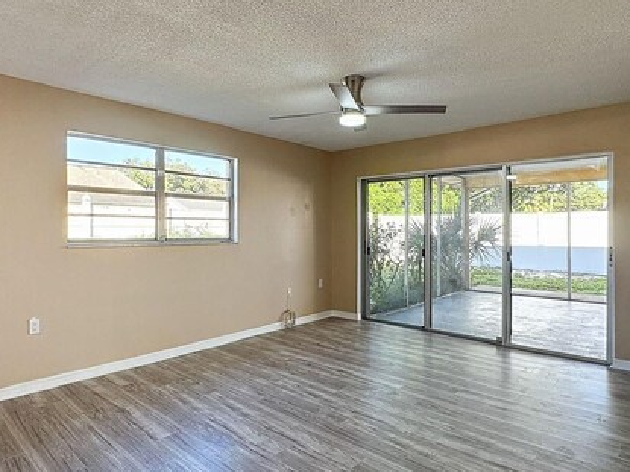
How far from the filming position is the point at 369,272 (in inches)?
243

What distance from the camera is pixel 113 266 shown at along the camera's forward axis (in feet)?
12.0

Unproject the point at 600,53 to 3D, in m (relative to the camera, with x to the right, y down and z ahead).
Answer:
(1.85, -1.21, 3.08)

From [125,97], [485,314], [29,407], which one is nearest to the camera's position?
[29,407]

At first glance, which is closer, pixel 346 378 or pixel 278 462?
pixel 278 462

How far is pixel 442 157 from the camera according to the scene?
5326mm

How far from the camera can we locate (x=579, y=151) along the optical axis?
4506mm

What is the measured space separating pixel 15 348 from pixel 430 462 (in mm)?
3011

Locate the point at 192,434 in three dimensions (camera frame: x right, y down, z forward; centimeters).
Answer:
(-79, 125, 259)

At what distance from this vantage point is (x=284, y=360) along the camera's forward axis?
13.7ft

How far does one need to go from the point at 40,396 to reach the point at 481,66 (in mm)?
4098

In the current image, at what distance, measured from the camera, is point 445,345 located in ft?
16.1

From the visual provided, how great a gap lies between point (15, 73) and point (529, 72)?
12.6ft

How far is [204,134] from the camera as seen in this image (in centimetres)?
447

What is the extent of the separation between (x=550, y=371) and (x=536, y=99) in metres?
2.44

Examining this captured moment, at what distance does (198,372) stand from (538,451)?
2559 millimetres

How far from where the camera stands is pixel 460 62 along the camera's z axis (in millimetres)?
3104

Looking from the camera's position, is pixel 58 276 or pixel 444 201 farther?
pixel 444 201

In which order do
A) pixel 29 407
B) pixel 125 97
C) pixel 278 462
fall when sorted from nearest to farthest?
pixel 278 462, pixel 29 407, pixel 125 97

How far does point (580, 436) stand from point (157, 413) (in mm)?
2714

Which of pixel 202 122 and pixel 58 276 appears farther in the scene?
pixel 202 122

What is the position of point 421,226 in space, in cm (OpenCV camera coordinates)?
(131, -12, 564)

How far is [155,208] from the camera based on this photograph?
4.04 meters
